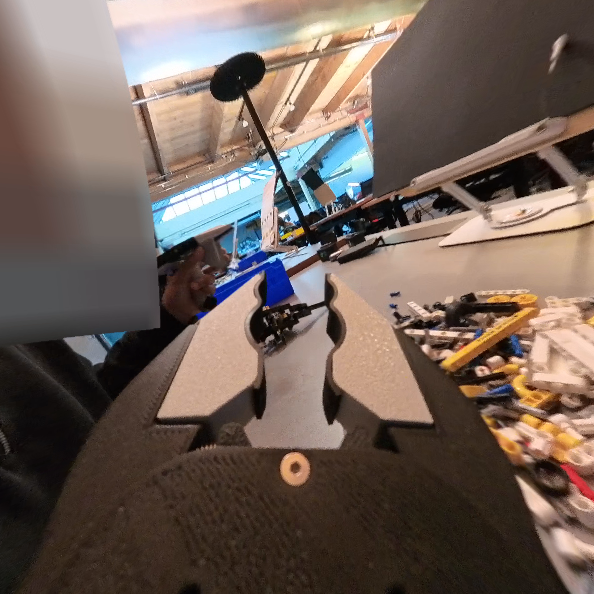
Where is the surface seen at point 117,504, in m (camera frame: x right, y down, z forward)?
(-0.034, 0.040, 0.048)

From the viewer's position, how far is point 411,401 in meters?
0.067

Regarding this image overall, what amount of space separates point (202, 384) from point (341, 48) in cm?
555.2

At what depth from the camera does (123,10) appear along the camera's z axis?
189.6 cm

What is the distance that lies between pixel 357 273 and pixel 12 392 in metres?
0.589

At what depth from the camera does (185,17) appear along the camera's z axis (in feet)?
6.750

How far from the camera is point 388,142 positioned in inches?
21.29

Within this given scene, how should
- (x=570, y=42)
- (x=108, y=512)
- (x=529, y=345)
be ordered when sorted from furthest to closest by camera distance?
(x=570, y=42) → (x=529, y=345) → (x=108, y=512)

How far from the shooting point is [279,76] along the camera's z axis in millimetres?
4563

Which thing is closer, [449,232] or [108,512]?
[108,512]

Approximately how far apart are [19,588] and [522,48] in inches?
27.66

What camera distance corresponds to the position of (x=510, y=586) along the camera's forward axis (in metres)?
0.037

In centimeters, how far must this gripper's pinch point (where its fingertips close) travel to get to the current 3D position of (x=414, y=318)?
22.4

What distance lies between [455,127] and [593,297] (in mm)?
336

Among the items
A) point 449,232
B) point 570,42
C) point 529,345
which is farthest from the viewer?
point 449,232

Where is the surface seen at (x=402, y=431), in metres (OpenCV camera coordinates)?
(0.026, 0.032, 0.060)

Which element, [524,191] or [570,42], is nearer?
[570,42]

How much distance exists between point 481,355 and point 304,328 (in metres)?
0.289

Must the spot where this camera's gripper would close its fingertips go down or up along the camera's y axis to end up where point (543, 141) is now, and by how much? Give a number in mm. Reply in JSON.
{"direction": "up", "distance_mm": 177}

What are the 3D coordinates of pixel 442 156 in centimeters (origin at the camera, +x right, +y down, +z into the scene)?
(25.0, -24.1, 42.7)

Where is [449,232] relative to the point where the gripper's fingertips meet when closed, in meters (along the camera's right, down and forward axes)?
(0.349, -0.134, 0.419)

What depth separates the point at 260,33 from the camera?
237.4cm

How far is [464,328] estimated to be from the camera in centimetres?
23.8

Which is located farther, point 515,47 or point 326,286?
point 515,47

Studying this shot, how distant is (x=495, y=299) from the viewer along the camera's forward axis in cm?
25.4

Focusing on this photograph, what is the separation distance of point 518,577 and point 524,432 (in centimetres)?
14.9

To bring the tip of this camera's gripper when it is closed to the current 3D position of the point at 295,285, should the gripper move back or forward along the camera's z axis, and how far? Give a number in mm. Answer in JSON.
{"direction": "forward", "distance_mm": 682}
